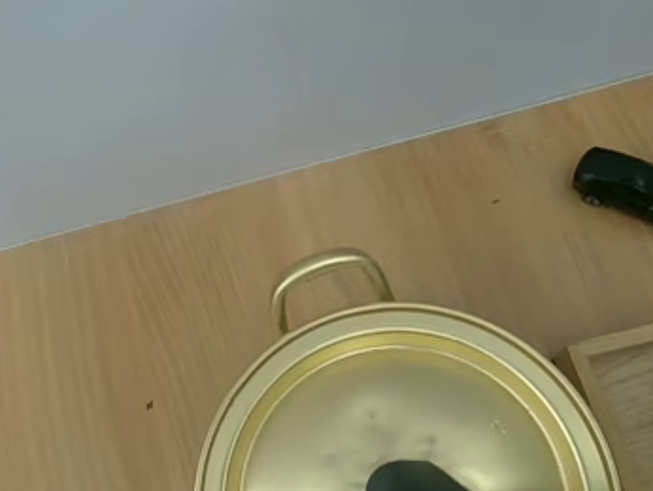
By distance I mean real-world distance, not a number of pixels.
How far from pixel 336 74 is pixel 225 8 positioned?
8.0 centimetres

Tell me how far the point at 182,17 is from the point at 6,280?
0.680ft

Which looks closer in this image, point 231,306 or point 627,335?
point 627,335

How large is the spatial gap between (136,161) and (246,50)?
0.312 feet

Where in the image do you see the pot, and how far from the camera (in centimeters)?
[435,405], 31.3 centimeters

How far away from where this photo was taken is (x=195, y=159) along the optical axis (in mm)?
406

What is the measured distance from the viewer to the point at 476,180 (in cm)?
43.9

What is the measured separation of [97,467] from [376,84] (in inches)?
9.85

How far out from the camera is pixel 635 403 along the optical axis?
37.3 centimetres

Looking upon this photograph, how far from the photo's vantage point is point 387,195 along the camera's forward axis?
0.437 meters

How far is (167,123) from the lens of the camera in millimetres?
370

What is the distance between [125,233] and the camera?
43.3cm

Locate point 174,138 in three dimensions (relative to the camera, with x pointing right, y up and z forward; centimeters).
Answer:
(-8.0, 5.5, 38.4)

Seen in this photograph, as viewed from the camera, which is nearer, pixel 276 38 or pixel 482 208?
pixel 276 38

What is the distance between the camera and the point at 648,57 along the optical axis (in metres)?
0.448

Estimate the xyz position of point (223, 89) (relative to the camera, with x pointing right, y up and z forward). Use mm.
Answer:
(-50, 75, 359)

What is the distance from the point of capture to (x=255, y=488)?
30.4 cm

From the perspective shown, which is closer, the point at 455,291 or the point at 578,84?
the point at 455,291
